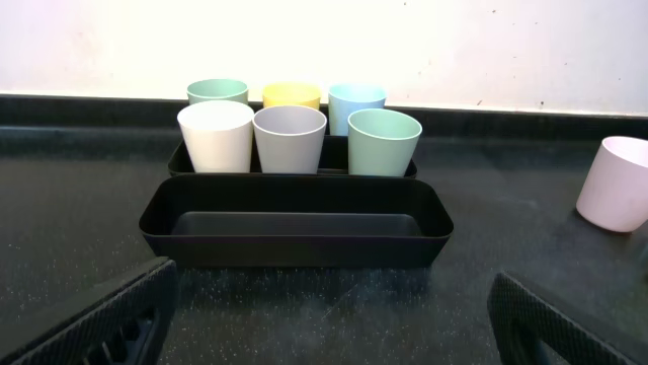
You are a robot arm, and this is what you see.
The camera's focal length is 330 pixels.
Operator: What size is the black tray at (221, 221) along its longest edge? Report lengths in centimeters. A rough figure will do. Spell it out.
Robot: twenty-six centimetres
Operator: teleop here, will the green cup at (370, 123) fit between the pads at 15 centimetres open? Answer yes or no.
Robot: yes
